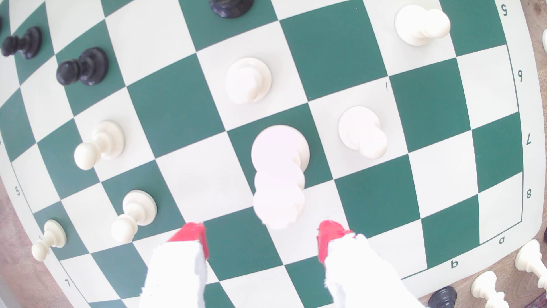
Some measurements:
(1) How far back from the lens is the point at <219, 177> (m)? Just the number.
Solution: 0.15
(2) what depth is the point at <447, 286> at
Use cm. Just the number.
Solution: 18
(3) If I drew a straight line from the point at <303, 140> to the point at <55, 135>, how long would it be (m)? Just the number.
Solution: 0.13
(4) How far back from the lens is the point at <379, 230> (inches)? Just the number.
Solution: 7
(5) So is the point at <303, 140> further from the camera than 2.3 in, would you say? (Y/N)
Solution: Y
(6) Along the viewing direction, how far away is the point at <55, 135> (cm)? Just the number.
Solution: 14
